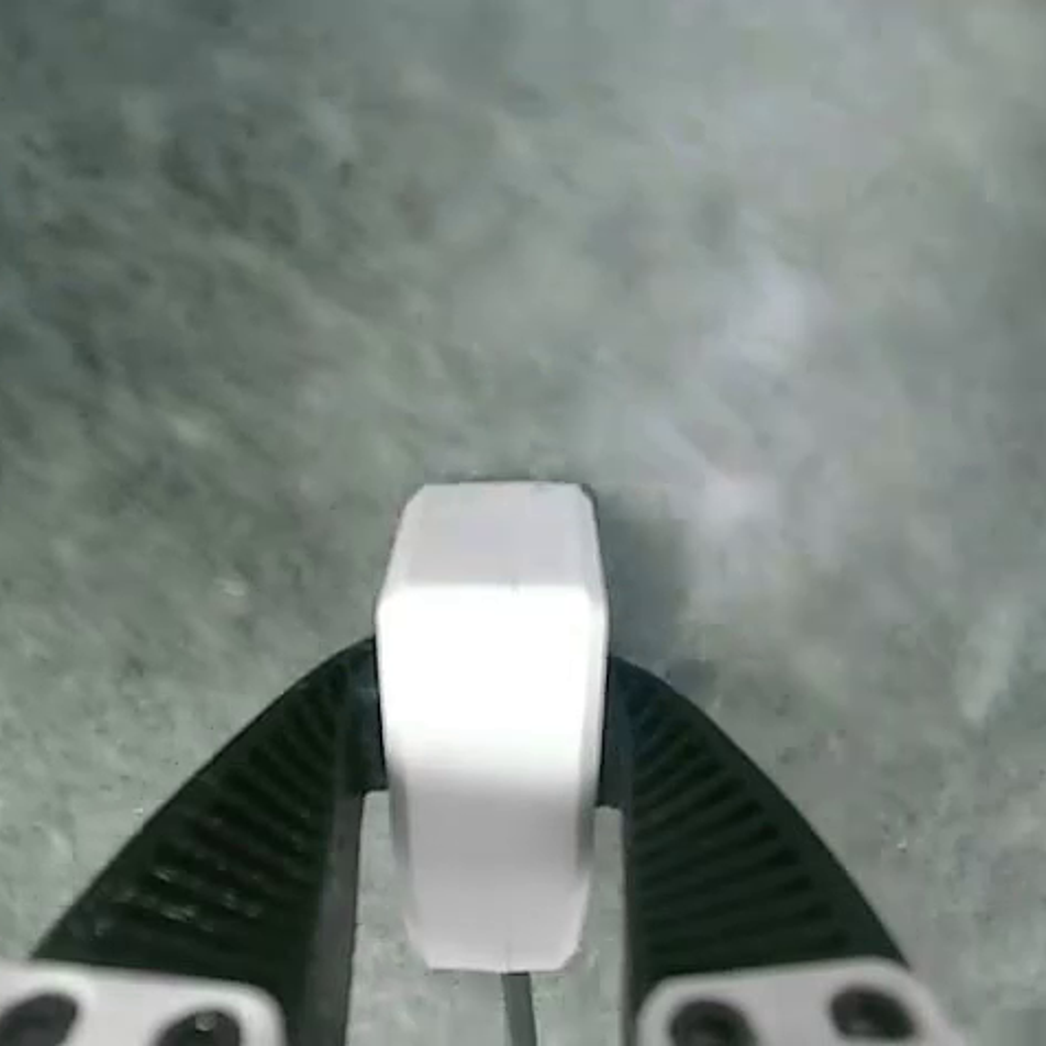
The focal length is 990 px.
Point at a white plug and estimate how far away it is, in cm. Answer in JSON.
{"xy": [491, 761], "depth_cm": 10.4}
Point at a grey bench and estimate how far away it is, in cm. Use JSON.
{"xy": [882, 256], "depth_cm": 10.2}
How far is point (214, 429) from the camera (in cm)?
11.5
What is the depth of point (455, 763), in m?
0.105
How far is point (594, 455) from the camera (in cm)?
11.4
